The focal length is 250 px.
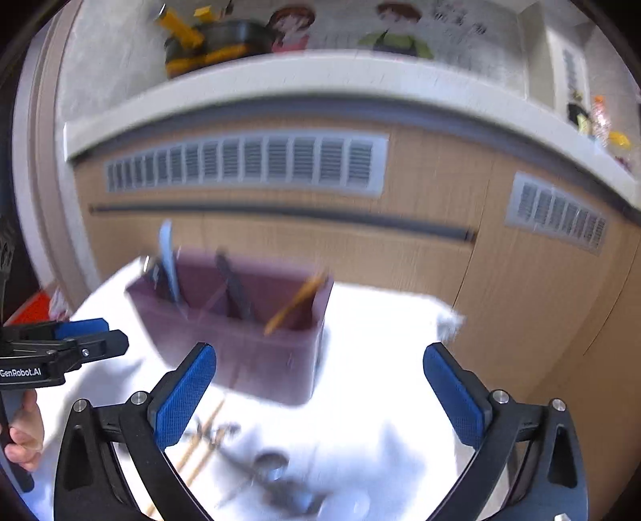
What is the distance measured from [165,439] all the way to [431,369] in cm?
11.1

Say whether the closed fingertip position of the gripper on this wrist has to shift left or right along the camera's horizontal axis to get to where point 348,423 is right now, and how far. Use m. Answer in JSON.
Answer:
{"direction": "right", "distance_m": 0.026}

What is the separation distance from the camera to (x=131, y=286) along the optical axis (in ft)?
0.618

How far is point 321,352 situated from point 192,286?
16.3 centimetres

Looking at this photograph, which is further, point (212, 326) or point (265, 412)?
point (265, 412)

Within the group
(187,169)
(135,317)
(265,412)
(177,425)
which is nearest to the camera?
(177,425)

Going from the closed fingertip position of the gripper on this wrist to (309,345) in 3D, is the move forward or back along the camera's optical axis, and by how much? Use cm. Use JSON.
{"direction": "forward", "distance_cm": 3.2}

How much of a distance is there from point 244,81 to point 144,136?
0.789 ft

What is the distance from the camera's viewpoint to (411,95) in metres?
0.219

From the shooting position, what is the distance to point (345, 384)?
23.7cm

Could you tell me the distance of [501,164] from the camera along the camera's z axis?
24.9cm

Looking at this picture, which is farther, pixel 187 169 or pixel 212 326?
pixel 187 169

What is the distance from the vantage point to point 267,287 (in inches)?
9.11

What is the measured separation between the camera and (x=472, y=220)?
30.0 centimetres

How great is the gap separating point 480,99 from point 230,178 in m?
0.369

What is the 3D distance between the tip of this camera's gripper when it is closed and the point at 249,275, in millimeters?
126

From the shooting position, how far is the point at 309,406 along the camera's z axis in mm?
213

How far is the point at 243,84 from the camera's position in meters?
0.244

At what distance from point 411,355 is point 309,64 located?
0.376 m

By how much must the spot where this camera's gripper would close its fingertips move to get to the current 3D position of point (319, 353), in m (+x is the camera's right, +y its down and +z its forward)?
(0.000, 0.056, 0.142)

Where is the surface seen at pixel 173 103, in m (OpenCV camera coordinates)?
(-0.225, -0.259, 0.264)

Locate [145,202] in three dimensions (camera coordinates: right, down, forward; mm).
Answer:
(-350, -140, 393)

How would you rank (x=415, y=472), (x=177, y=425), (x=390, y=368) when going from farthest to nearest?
(x=390, y=368)
(x=415, y=472)
(x=177, y=425)

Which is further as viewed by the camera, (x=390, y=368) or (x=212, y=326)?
(x=390, y=368)

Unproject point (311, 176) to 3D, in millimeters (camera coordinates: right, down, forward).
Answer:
(-11, -131, 319)

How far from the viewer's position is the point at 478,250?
318mm

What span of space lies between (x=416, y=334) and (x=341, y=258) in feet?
0.515
